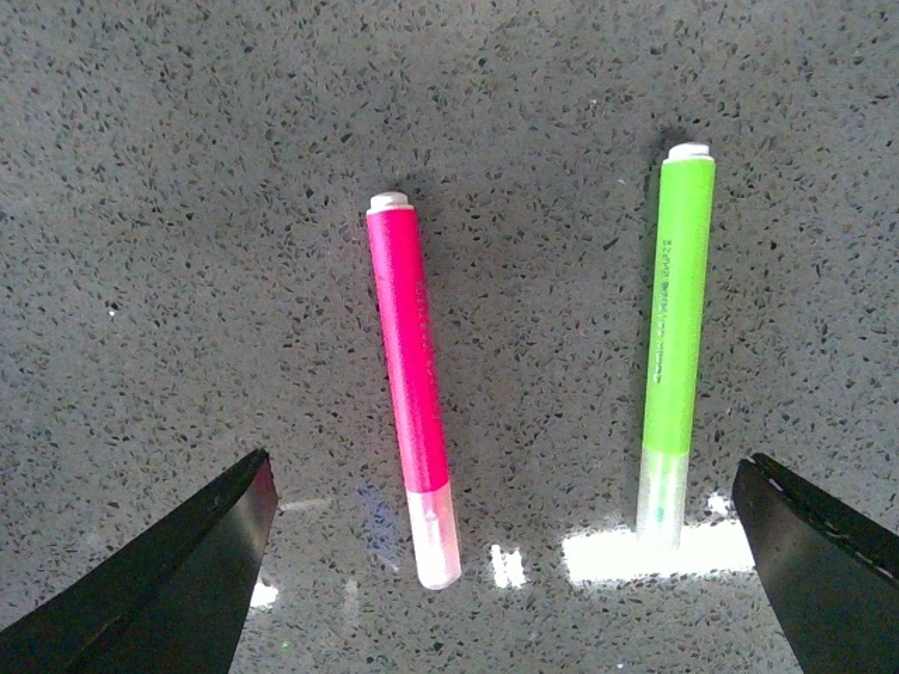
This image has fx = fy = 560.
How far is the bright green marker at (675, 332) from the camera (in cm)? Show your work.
Physical size ≈ 13.0 cm
Opposite edges: (661, 549), (689, 141)
Size in pixels = sqrt((689 - 661)^2 + (549 - 141)^2) = 409 px
Depth = focal length * physical size / size in pixels = 560 * 13.0 / 409 = 17.8 cm
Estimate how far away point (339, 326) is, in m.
0.191
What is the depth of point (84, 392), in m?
0.200
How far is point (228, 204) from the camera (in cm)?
18.7
